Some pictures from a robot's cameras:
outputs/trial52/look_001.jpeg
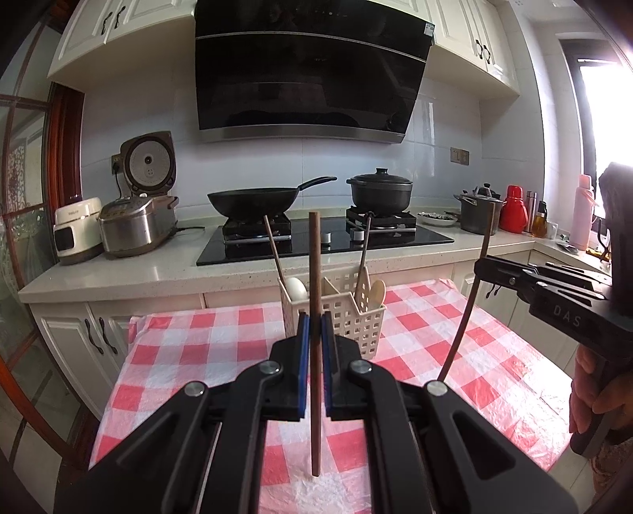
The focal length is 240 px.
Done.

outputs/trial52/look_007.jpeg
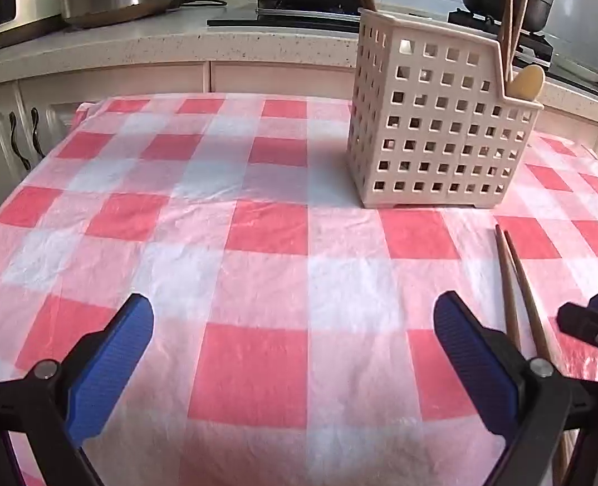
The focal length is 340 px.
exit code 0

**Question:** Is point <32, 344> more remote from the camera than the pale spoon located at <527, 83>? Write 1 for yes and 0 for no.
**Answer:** 0

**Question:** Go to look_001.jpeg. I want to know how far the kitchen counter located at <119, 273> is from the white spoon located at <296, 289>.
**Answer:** ~54.2 centimetres

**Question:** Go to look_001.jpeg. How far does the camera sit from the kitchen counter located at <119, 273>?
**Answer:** ~52.1 centimetres

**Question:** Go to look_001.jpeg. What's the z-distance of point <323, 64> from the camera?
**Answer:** ~69.4 centimetres

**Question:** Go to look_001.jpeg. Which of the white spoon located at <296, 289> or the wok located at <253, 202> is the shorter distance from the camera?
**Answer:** the white spoon

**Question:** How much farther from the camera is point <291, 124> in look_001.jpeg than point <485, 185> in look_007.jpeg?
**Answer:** 60.6 centimetres

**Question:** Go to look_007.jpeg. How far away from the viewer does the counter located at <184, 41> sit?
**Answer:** ~38.4 centimetres

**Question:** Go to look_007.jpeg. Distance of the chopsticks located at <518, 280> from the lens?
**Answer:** ~22.0 centimetres

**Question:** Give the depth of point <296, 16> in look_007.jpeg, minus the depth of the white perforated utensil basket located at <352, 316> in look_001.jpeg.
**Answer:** 18.2 centimetres

